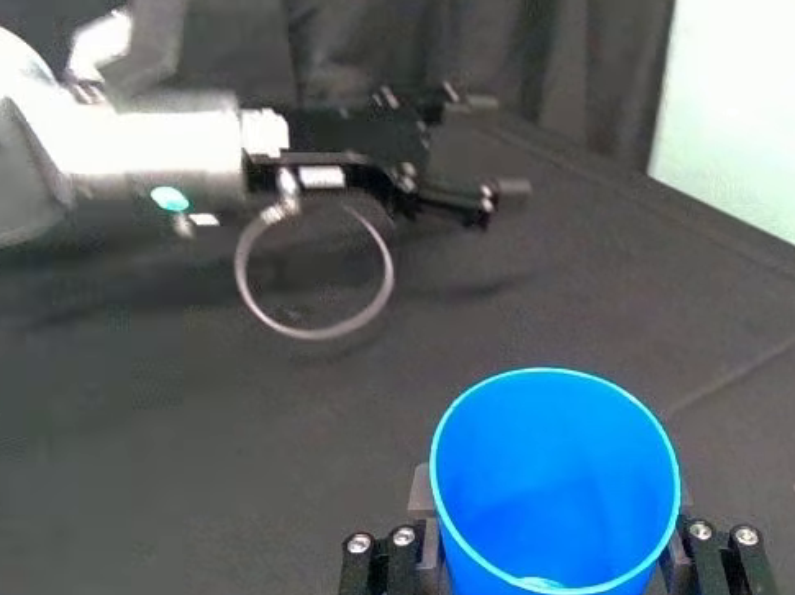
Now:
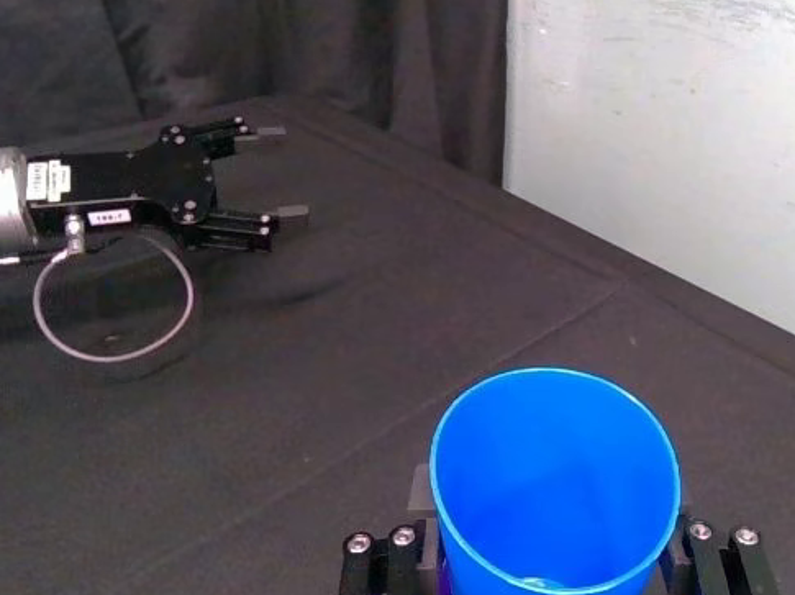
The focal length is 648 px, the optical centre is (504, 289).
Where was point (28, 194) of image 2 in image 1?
[247, 142]
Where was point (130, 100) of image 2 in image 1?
[291, 83]
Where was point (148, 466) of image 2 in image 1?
[349, 458]
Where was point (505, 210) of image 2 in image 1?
[696, 216]
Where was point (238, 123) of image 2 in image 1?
[447, 90]
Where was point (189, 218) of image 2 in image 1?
[408, 183]
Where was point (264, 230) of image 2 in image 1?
[486, 204]
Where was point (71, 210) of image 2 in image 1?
[284, 166]
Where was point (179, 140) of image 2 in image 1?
[392, 102]
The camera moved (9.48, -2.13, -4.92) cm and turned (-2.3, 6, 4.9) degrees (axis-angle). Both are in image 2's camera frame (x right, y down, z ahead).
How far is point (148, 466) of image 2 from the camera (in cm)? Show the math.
Same point in image 1: (349, 458)
Lens distortion: small
Without the rotation = (349, 458) rotated by (2.3, -6, -4.9) degrees = (292, 451)
Parallax in x = 292 - 148 = 144 px
Pixels from centre = 292 - 504 = -212 px
Depth = (focal length * move right - pixels from centre * move ahead) / parallax = (648 * 9.48 - (-212) * (-4.92)) / 144 = (6143.04 - 1043.04) / 144 = 5100 / 144 = 35.4 cm
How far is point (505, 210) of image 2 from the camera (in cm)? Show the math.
Same point in image 1: (696, 216)
Lens distortion: small
Without the rotation = (696, 216) rotated by (2.3, -6, -4.9) degrees = (617, 179)
Parallax in x = 617 - 505 = 112 px
Pixels from centre = 617 - 504 = 113 px
Depth = (focal length * move right - pixels from centre * move ahead) / parallax = (648 * 9.48 - 113 * (-4.92)) / 112 = (6143.04 - (-555.96)) / 112 = 6699 / 112 = 59.8 cm
